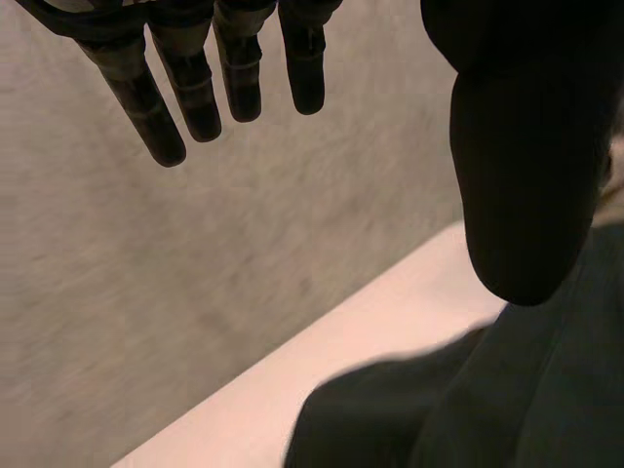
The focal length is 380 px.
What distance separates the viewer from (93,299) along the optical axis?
1.854ft

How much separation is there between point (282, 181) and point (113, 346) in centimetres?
40.0

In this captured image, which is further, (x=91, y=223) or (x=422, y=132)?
(x=422, y=132)

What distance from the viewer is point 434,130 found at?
0.970 meters

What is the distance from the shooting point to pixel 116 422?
563 millimetres

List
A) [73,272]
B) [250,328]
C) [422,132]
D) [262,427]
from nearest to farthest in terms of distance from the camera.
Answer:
[262,427] < [73,272] < [250,328] < [422,132]

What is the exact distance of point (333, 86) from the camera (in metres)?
0.827

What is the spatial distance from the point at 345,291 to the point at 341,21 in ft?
1.969

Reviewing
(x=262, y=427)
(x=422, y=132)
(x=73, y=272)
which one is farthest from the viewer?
(x=422, y=132)

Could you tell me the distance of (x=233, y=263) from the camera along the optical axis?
67.6 cm

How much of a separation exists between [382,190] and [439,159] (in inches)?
8.43

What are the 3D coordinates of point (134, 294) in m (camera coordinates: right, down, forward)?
(-0.278, 0.090, 0.593)

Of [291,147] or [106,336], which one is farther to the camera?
[291,147]

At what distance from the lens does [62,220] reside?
1.826ft

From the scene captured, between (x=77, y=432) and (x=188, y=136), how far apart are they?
48.1cm

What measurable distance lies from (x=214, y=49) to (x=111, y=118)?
9.08 inches

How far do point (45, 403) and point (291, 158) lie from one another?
0.556 meters

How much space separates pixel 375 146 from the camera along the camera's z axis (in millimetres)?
867

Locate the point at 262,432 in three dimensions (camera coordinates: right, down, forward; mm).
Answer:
(-59, 231, 450)

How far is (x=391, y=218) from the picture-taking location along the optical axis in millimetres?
868

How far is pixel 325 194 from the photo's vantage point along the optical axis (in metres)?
0.786

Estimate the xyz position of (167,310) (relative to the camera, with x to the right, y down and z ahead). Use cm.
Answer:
(-23.5, 11.8, 61.5)

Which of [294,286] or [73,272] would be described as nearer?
[73,272]
